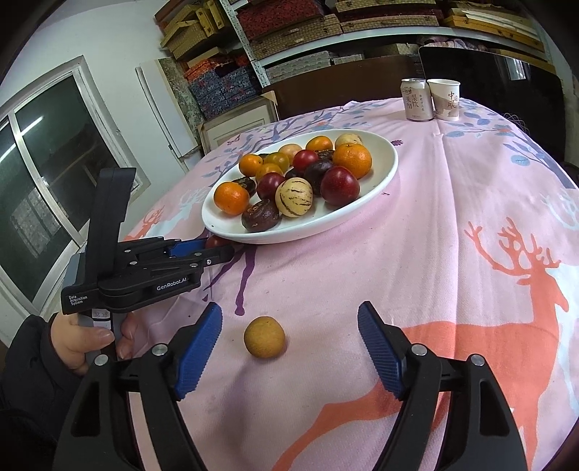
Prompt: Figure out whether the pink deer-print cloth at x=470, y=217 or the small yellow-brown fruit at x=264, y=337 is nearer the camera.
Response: the small yellow-brown fruit

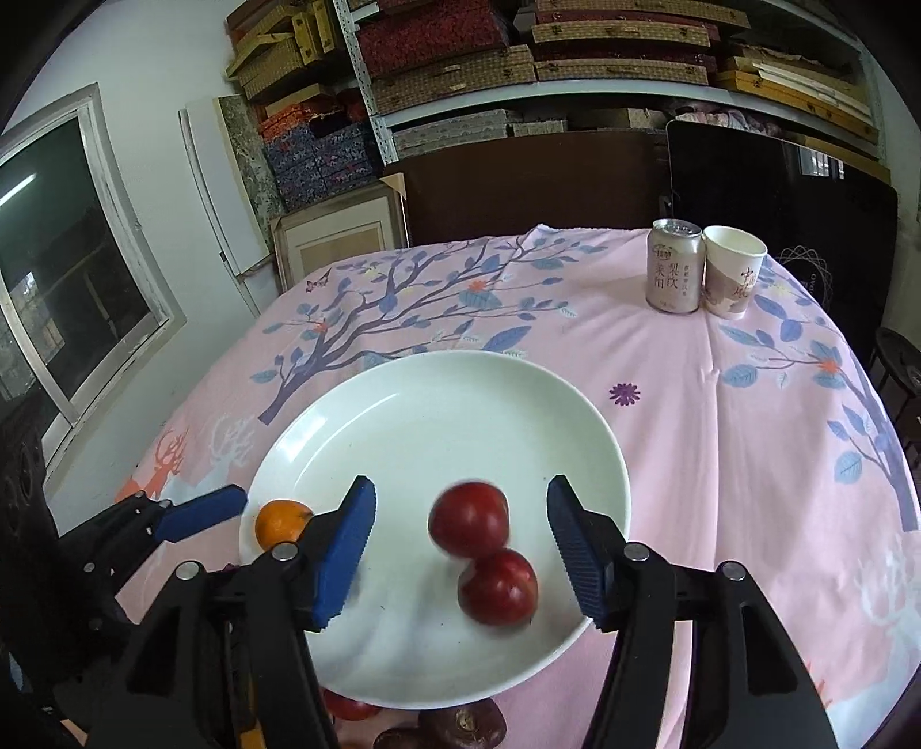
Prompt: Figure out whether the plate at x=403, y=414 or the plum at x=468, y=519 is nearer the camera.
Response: the plum

